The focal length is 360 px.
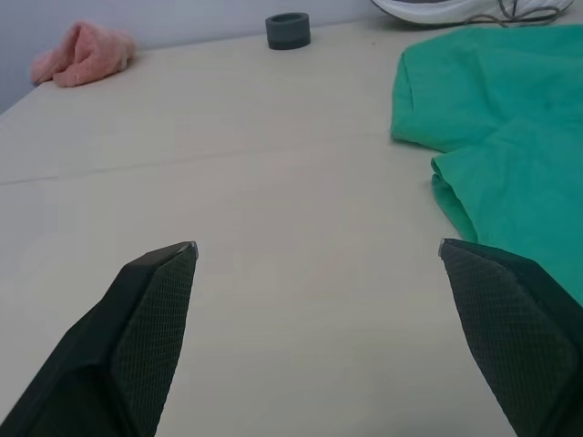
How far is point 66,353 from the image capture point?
58mm

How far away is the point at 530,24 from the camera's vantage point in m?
0.494

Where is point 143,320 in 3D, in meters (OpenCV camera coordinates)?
(-0.028, 0.019, 0.066)

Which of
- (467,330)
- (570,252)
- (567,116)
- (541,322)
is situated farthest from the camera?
(567,116)

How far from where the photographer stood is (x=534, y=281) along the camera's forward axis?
68 mm

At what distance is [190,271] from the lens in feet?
0.321

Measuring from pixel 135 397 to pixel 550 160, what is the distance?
26.6cm

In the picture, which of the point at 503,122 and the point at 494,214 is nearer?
the point at 494,214

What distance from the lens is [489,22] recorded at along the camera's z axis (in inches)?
19.82

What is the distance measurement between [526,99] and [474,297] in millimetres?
280

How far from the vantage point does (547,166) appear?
22.6cm

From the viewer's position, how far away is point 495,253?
8.0 centimetres

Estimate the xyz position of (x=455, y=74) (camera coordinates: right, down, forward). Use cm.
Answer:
(15.7, -14.1, 34.6)

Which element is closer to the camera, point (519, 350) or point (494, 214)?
point (519, 350)

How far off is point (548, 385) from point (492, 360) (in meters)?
0.017

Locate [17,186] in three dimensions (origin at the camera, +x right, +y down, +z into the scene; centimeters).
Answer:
(-24.1, -3.0, 31.1)

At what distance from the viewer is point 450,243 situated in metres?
0.097

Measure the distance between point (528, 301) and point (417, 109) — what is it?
269mm

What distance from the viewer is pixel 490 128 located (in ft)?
0.879

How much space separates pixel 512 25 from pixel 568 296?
579 mm

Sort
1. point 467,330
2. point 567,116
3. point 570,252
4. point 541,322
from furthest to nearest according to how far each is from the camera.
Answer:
point 567,116 > point 570,252 > point 467,330 > point 541,322

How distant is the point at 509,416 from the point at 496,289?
0.085 feet
